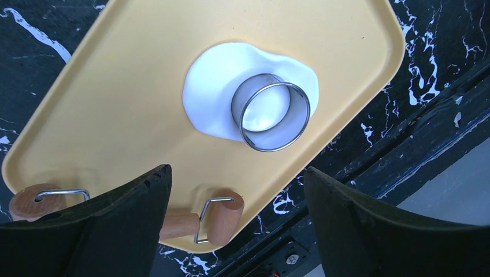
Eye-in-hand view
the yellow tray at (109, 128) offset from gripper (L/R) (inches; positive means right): -4.0
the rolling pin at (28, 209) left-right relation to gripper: left
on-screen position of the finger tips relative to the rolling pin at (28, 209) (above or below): above
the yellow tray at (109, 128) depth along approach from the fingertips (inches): 2.0
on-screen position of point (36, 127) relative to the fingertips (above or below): above
